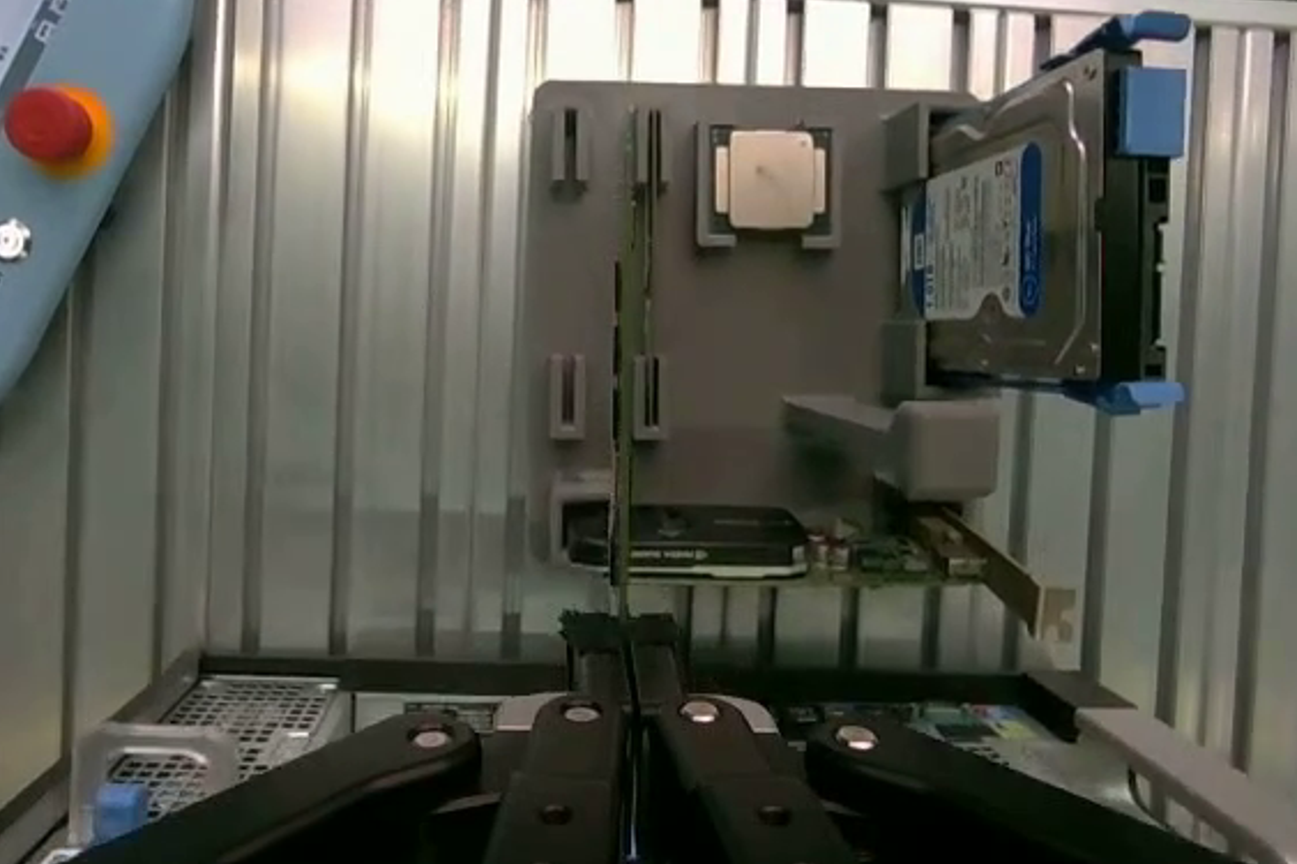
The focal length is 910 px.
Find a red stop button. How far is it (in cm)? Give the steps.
Location: (49, 125)
Opposite edges: (49, 88), (49, 162)
Apparent span = 162 - 88 = 74 px
Actual span ≈ 2.8 cm
Distance from the camera = focal length · actual span / apparent span = 910 · 2.8 / 74 = 34.4 cm
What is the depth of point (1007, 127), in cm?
31.9
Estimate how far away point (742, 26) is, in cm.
42.1
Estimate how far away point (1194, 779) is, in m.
0.32
